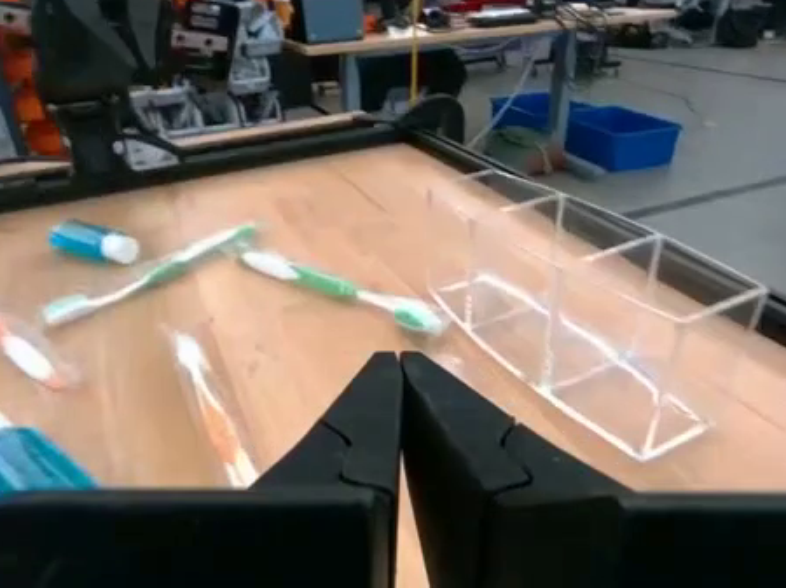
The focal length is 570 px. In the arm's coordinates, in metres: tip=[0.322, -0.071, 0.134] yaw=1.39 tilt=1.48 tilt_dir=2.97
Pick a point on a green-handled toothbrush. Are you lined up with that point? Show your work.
Green-handled toothbrush: at (343, 288)
Where the gripper would land, going straight down: below the picture
Error right in the picture ≈ -0.018 m
Error up in the picture ≈ 0.265 m
Picture right, in the arm's axes = (cos(yaw), sin(yaw)) = (cos(1.39), sin(1.39)) = (0.180, 0.984)
Picture up, in the arm's axes = (-sin(yaw), cos(yaw)) = (-0.984, 0.180)
Move = error right × picture right + error up × picture up = -0.018 × (0.180, 0.984) + 0.265 × (-0.984, 0.180) = (-0.264, 0.030) m
New position = tip + move = (0.322, -0.071) + (-0.264, 0.030) = (0.058, -0.041) m
Distance to move = √((-0.264)² + 0.030²) = 0.266 m
Lined up (within 0.02 m)? 0.266 ≥ 0.02, so no
